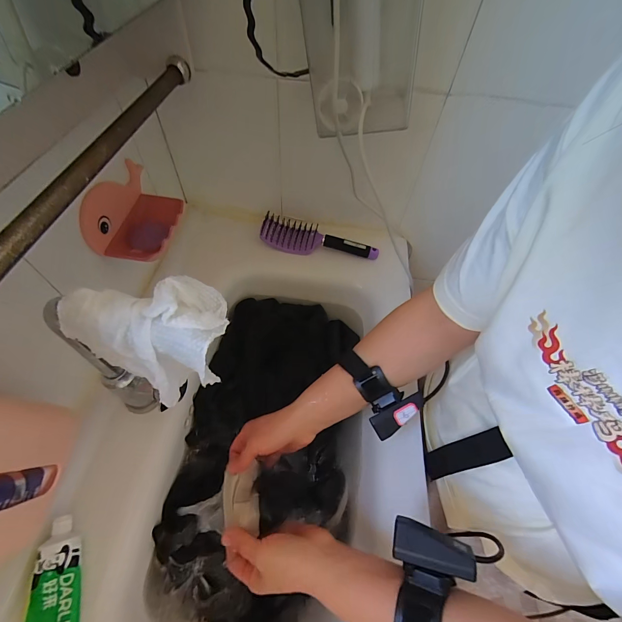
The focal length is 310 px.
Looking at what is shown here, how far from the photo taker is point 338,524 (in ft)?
1.421

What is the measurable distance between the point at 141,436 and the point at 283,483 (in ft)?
0.706

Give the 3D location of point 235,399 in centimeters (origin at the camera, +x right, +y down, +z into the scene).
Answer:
(-12.3, 14.4, 50.4)

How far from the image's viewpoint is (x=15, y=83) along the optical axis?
416 millimetres

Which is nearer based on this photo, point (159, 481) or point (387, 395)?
point (387, 395)

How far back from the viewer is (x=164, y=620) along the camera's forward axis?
0.362 metres

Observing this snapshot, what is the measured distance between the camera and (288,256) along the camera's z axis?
24.65 inches

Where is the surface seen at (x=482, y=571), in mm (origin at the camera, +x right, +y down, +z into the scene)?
(249, 380, 451)

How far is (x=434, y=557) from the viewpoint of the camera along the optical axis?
277 millimetres

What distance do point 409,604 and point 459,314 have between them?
261 mm

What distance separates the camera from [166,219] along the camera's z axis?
1.566 ft

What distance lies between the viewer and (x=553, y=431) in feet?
0.831

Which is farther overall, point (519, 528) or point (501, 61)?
point (501, 61)

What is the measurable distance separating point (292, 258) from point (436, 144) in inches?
12.65

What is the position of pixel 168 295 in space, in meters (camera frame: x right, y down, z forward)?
(-0.107, -0.011, 0.232)

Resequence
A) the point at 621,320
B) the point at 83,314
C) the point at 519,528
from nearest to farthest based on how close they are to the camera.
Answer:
the point at 621,320 < the point at 83,314 < the point at 519,528

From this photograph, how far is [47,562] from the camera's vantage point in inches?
12.69

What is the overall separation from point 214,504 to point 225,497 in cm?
2.1

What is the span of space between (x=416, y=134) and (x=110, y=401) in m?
0.609

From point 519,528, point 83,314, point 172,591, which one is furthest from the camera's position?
point 172,591

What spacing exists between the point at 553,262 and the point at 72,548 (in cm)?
52.9

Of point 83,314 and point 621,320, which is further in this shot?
point 83,314

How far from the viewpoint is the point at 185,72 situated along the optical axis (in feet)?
1.365
